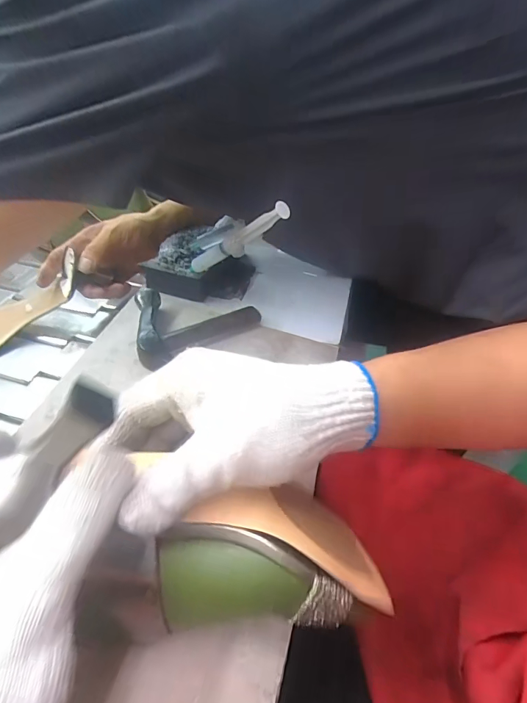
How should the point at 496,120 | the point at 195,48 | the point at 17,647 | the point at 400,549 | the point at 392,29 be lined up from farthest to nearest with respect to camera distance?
the point at 400,549 → the point at 496,120 → the point at 392,29 → the point at 195,48 → the point at 17,647

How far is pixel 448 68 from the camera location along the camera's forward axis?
12.48 inches

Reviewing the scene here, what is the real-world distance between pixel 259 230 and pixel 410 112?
0.517 ft

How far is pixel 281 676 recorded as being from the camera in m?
0.24

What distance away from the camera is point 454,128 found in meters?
0.35

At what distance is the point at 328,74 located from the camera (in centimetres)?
30.6

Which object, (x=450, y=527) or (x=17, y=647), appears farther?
(x=450, y=527)

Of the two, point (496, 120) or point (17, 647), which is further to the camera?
point (496, 120)

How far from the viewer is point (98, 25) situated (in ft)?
0.91

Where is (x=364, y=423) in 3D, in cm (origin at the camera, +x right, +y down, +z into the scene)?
(5.8, 4.1, 23.6)

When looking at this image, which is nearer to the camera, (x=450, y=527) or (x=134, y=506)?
(x=134, y=506)

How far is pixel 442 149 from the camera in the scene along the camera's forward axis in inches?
14.51

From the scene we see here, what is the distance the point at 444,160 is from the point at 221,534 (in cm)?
36.7

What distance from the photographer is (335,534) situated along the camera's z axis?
0.890ft

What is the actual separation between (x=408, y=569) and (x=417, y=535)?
0.144 ft

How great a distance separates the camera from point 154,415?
0.785ft

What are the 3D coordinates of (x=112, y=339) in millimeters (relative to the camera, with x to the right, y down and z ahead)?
(-162, -12, 440)

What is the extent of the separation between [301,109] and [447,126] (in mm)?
132

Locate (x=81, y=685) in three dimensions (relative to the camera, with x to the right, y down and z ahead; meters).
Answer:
(-0.098, 0.180, 0.222)

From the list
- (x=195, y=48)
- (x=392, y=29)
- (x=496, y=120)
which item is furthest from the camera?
(x=496, y=120)

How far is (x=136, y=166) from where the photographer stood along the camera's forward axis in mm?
291

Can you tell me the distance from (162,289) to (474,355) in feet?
1.17

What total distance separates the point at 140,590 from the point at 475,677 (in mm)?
239
